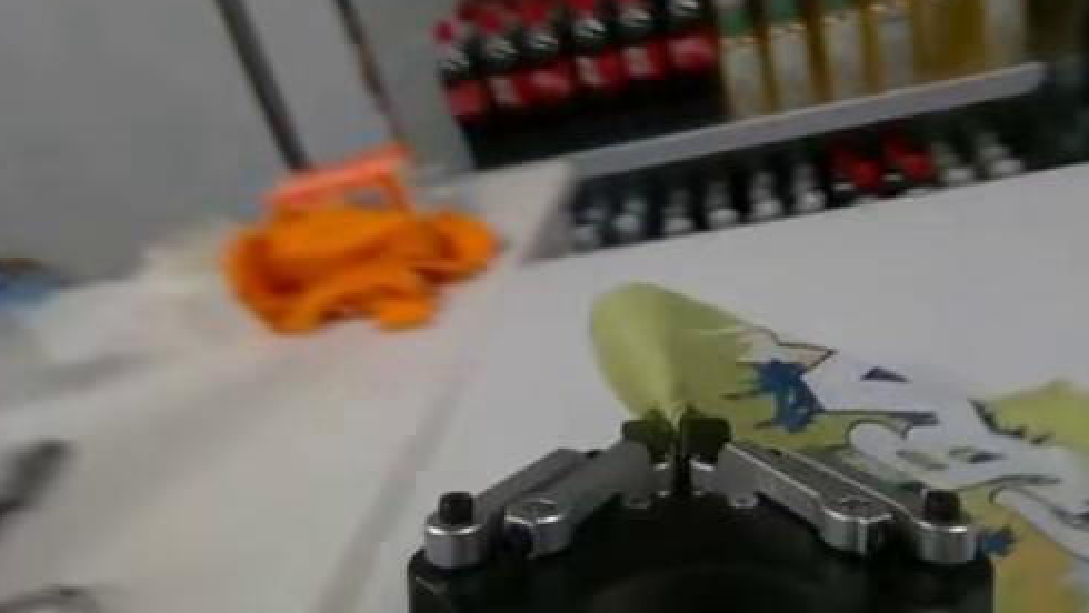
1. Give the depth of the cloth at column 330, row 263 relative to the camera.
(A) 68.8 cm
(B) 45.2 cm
(A)
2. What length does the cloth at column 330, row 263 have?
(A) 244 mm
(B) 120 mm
(A)
